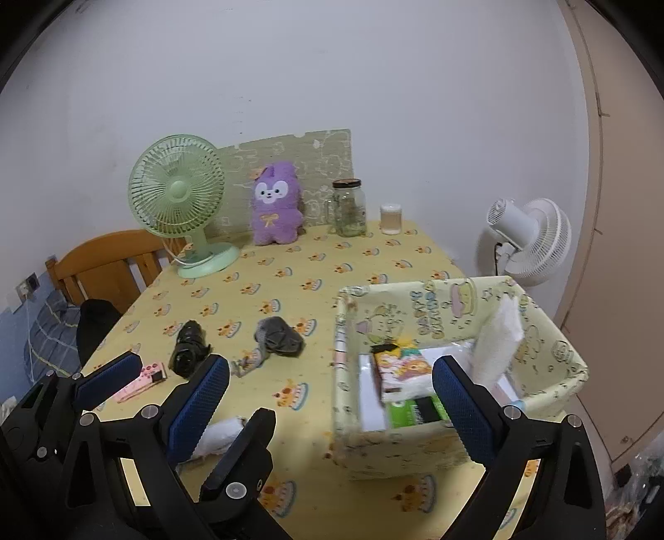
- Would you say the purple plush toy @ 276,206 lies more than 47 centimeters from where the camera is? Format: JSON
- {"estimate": true}
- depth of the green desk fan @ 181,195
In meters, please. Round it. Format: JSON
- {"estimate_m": 0.41}
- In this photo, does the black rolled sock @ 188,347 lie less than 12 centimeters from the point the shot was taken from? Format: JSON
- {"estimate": false}
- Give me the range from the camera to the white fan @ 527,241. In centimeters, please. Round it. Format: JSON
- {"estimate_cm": 57}
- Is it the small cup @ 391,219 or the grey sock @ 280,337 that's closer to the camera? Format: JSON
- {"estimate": "grey sock"}
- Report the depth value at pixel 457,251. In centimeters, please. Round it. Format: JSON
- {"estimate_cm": 80}
